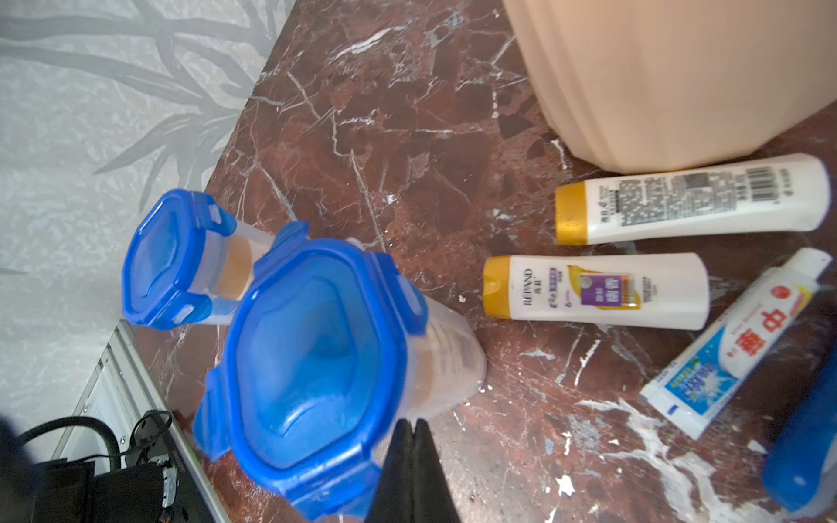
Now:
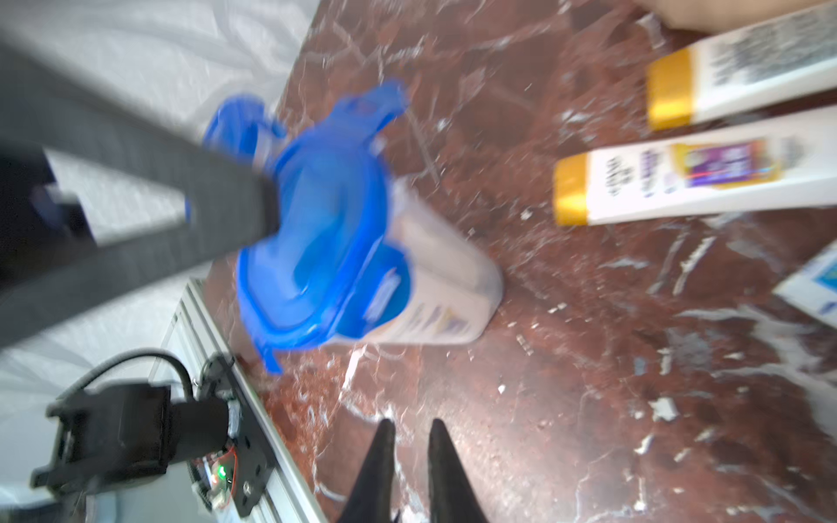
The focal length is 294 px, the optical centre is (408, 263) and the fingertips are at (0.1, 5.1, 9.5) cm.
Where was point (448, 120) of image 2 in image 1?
[396, 196]
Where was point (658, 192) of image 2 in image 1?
[561, 305]
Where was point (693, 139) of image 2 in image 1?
[585, 263]
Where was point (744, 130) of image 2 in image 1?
[619, 262]
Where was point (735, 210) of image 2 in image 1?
[613, 324]
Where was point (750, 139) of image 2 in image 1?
[622, 274]
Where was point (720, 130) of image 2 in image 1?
[604, 257]
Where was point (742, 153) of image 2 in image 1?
[616, 284]
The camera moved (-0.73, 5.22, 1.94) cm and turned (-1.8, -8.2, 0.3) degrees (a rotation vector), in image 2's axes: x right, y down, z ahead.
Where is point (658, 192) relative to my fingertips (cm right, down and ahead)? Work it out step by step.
In image 1: (561, 305)
Lens distortion: small, but non-square pixels can throw off triangulation
Depth: about 15.2 cm
Right of the camera: about 13.0 cm
Down from the camera: about -3.4 cm
From the fingertips = (right, down, depth) - fingertips = (13.0, -3.4, 15.2) - (0.1, 5.1, 9.5) = (12.9, -8.5, 5.7) cm
Between the fingers? no
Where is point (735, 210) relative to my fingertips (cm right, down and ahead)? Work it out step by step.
In image 1: (613, 324)
Lens distortion: small, but non-square pixels can throw off triangulation
Depth: about 14.2 cm
Right of the camera: about 15.8 cm
Down from the camera: about -2.4 cm
From the fingertips = (right, down, depth) - fingertips = (15.8, -2.4, 14.2) - (0.1, 5.1, 9.5) = (15.7, -7.5, 4.7) cm
Between the fingers? no
